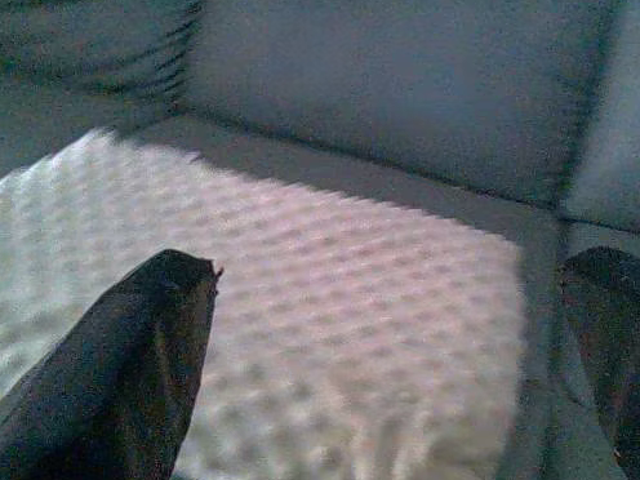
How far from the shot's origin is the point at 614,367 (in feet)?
0.263

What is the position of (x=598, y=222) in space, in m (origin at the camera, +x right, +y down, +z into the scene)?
(0.316, -0.020, 0.574)

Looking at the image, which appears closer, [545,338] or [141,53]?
[545,338]

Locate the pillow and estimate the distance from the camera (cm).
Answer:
(324,319), 32.2 cm

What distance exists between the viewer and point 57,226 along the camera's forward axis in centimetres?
38.9

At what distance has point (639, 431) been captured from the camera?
0.241 feet

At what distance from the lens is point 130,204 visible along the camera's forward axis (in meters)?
0.421

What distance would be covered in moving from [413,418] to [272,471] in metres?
0.073

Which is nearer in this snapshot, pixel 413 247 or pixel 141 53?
pixel 413 247

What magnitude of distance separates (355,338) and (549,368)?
0.172 m

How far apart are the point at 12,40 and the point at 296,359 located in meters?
0.805

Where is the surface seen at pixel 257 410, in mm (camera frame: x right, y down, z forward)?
(-31, 86, 267)

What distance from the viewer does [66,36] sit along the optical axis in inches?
32.06

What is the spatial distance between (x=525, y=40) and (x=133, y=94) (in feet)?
1.876

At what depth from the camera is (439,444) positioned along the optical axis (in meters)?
0.246

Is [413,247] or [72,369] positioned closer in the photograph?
[72,369]

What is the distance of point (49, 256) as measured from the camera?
1.175ft

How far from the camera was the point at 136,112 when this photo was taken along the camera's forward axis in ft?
2.583
